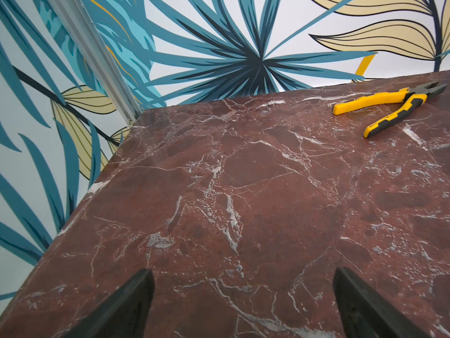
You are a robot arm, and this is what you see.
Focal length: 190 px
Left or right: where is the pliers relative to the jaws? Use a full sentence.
Relative to my fingers, the pliers are on my right.
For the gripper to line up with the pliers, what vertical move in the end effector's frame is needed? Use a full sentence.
The gripper-frame vertical offset from the gripper line to the pliers comes out to 49 millimeters up.
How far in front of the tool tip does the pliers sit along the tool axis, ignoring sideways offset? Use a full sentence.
The along-axis distance from the fingertips to the pliers works out to 239 millimeters.
